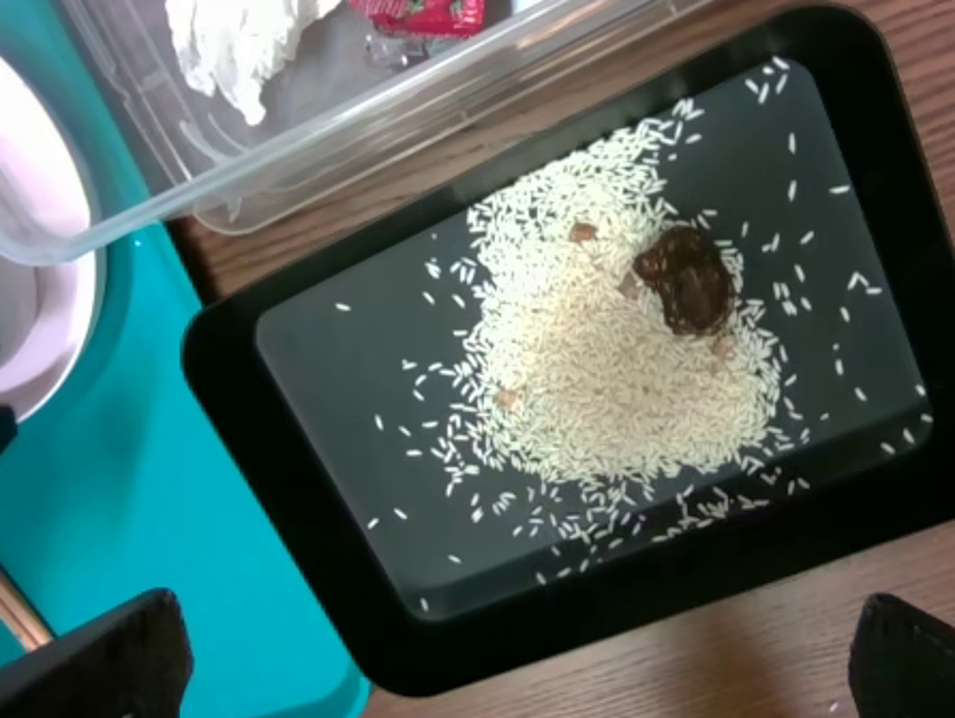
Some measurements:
The real-world width of the black tray at [292, 363] is close to 7.6in.
A ruler laid along the black tray at [292, 363] would read about 10.8in.
